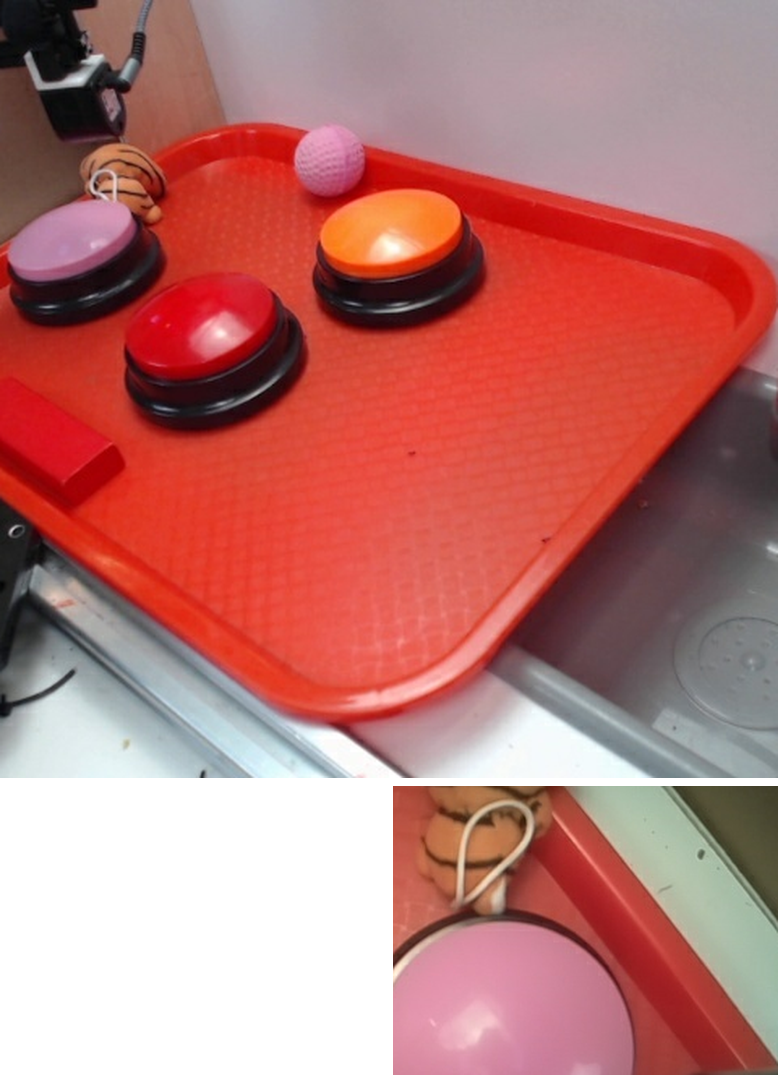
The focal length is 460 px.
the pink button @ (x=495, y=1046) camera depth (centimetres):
12
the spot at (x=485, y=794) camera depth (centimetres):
13
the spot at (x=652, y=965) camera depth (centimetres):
16
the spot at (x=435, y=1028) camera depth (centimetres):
11
